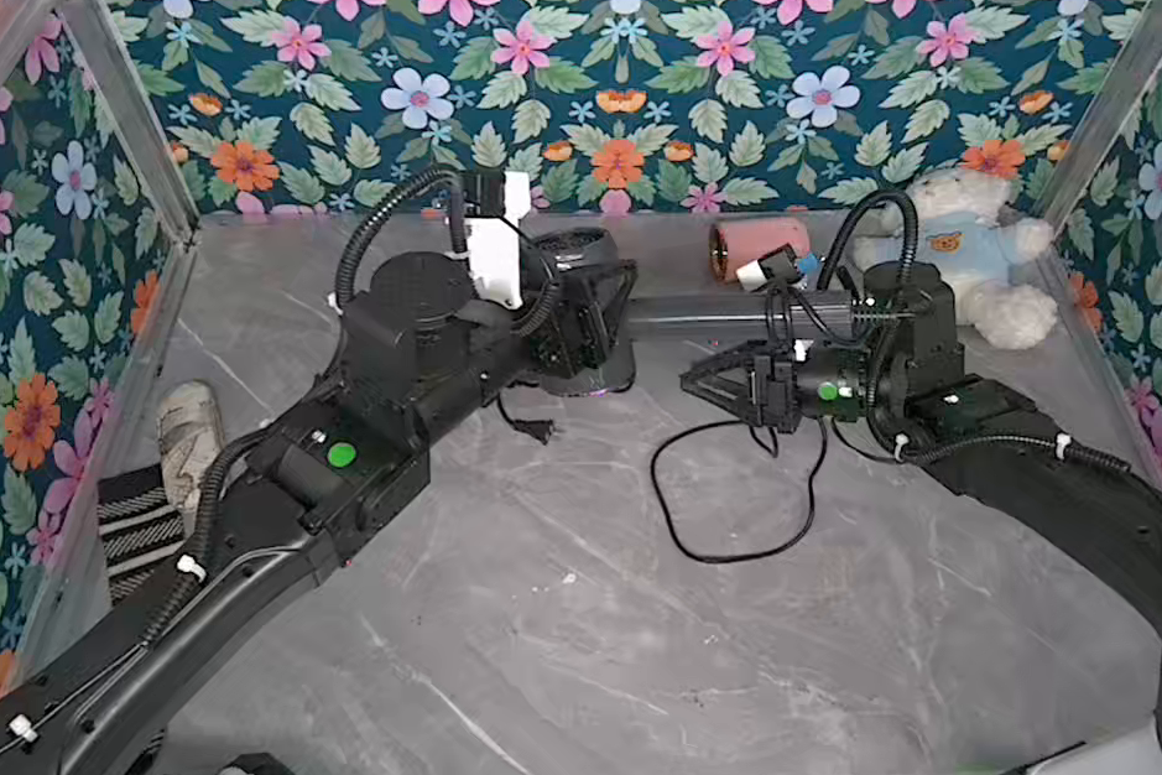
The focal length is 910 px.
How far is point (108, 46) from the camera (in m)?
1.030
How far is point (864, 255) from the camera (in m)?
1.138
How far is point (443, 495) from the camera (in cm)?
97.5
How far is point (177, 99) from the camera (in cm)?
112.2
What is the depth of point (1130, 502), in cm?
52.7
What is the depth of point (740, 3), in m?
1.018
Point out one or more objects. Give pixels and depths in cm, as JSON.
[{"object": "black white striped sock", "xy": [123, 513], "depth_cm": 95.0}, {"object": "rolled beige cloth bundle", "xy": [188, 419], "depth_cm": 99.1}]
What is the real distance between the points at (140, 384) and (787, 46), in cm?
87.6
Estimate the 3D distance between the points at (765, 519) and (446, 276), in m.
0.575
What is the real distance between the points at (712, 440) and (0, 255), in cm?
76.5
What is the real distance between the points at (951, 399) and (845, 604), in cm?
32.6
